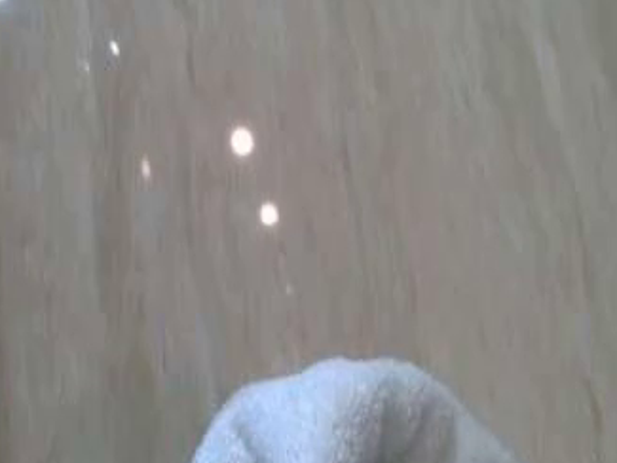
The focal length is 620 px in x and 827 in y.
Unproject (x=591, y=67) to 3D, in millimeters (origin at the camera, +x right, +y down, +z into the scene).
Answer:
(186, -81, 429)

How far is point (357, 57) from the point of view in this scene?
439 mm

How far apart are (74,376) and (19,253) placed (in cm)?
8.1

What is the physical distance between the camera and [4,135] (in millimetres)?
444

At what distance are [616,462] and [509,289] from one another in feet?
0.325

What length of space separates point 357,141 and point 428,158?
4.7 cm

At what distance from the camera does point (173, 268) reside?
0.415 meters

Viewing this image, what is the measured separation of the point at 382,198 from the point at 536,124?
0.107 meters

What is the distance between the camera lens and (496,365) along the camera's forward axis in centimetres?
39.3

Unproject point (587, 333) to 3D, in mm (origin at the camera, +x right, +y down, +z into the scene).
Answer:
(173, 48, 395)

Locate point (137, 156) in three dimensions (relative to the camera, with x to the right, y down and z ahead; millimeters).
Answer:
(-122, -40, 433)

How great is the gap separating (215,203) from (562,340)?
0.768 ft

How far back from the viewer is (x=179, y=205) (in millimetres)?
424

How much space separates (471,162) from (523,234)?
1.90 inches

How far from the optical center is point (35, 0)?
0.464m

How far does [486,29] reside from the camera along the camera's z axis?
43.8 centimetres

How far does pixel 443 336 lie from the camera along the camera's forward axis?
0.398 m

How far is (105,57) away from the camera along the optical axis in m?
0.451
